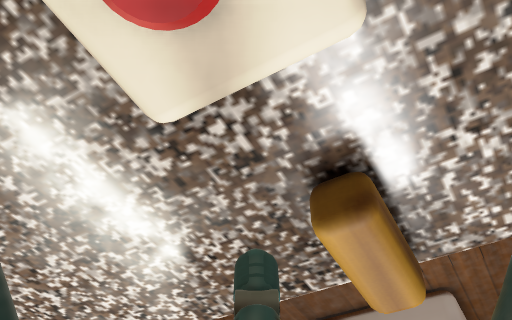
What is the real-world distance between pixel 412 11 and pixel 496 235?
16.4cm

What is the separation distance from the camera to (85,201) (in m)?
0.266

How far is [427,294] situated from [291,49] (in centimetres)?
204.7

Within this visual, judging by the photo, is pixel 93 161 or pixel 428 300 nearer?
pixel 93 161

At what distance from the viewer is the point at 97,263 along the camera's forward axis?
30.8 centimetres

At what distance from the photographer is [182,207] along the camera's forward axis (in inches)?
10.53

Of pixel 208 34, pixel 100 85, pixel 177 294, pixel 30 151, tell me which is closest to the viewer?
pixel 208 34

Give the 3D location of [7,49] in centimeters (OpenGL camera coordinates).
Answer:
(-11.0, 4.9, -20.0)

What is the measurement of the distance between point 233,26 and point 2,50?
11.3cm

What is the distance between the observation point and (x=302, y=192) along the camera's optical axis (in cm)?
25.6

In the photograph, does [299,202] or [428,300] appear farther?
[428,300]

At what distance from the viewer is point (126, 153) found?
240mm

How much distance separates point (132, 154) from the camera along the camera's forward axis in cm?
24.0

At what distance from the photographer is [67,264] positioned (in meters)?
0.310

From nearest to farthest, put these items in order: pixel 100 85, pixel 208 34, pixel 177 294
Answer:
pixel 208 34, pixel 100 85, pixel 177 294

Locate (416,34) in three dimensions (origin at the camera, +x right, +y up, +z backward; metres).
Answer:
(0.068, 0.053, -0.190)

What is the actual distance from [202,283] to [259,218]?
8.2 cm

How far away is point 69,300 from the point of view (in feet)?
1.122

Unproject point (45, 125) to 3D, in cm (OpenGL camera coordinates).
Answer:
(-10.7, 1.7, -22.9)

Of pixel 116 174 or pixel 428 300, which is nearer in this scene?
pixel 116 174

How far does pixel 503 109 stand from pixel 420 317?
1.913 meters

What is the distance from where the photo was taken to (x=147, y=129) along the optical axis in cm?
22.9

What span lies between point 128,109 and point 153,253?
0.384 feet
